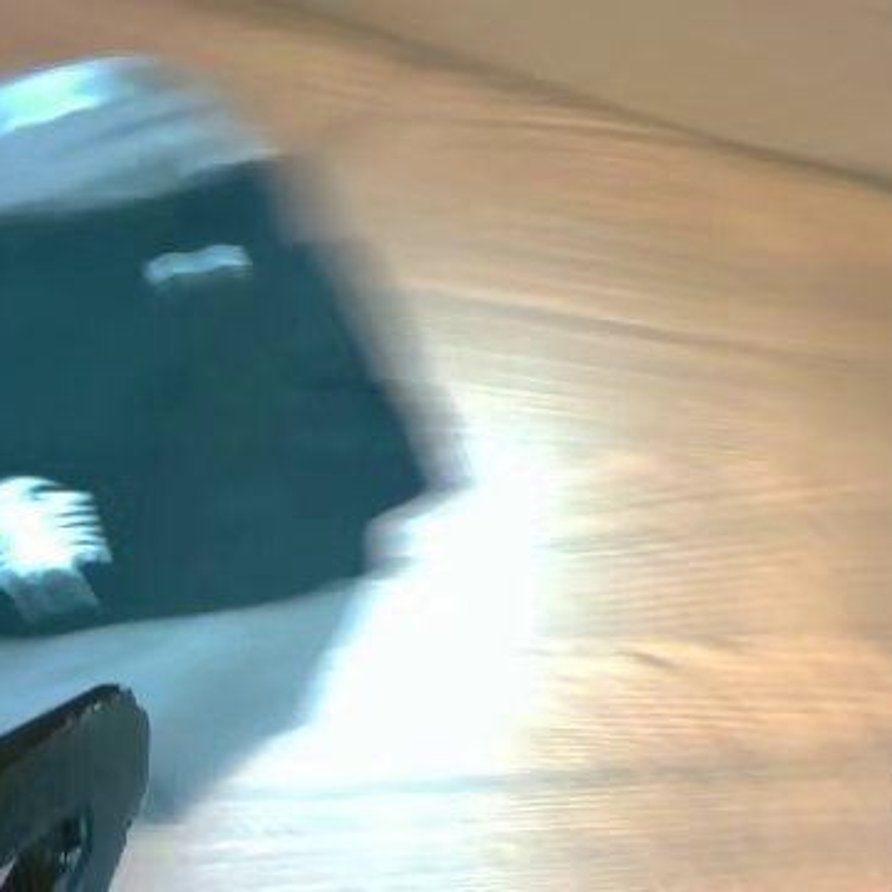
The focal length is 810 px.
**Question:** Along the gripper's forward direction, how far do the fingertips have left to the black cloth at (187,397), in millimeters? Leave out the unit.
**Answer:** 211

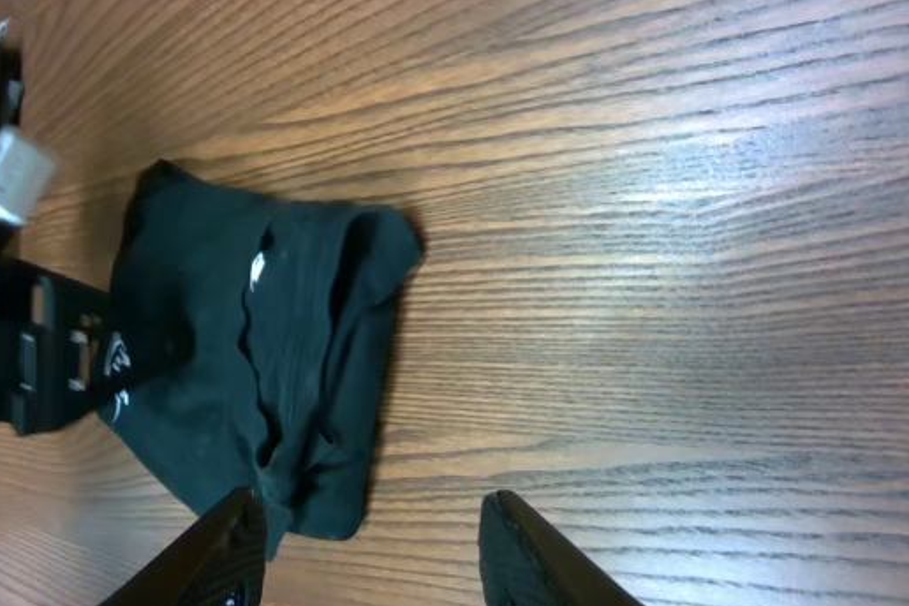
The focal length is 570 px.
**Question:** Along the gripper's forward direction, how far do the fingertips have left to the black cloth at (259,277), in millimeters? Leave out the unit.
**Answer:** 177

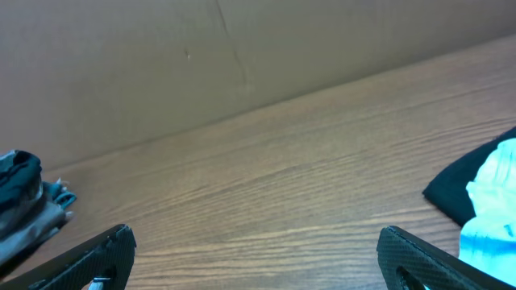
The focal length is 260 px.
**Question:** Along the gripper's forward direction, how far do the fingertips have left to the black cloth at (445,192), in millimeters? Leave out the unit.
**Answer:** 150

